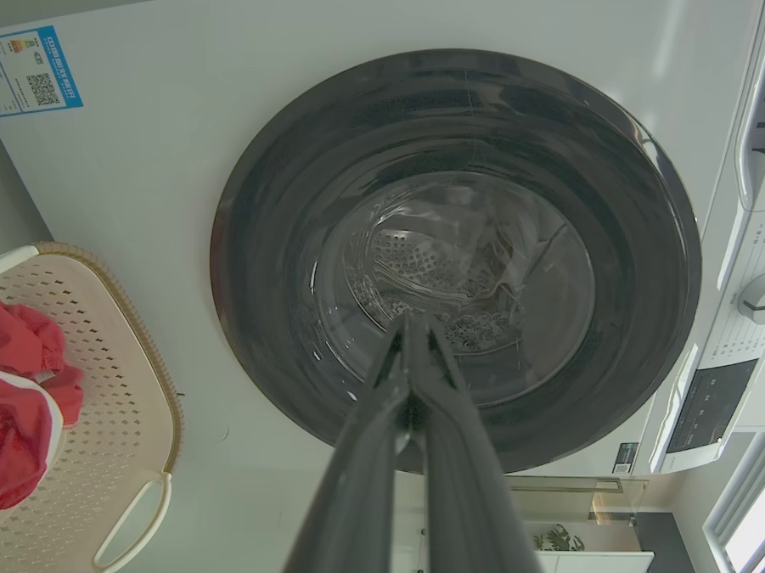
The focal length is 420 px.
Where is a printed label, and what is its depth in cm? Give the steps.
Location: (16, 59)
Edges: (13, 33), (29, 112)
Apparent size = √((29 − 13)² + (112 − 33)²) = 81 px
Physical size ≈ 7.1 cm
Depth = focal length × physical size / apparent size = 420 × 7.1 / 81 = 36.8 cm
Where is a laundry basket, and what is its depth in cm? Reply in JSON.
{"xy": [35, 563], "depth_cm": 37.9}
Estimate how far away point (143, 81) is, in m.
0.375
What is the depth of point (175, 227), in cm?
44.7
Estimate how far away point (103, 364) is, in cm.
45.7
